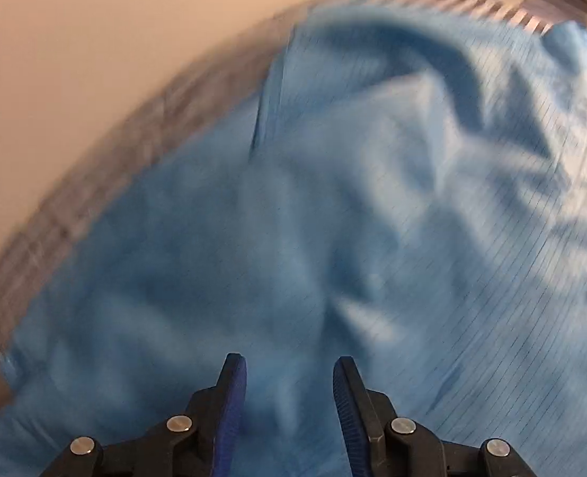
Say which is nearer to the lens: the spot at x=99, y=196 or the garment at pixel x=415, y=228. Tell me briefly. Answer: I'd say the garment at pixel x=415, y=228.
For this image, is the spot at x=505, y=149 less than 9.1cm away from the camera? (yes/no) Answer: no
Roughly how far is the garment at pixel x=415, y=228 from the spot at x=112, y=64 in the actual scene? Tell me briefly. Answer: Best guess: 31cm.
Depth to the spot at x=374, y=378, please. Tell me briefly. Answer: 14cm, roughly.
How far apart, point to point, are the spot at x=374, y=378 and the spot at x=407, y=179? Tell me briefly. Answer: About 11cm, straight-line.
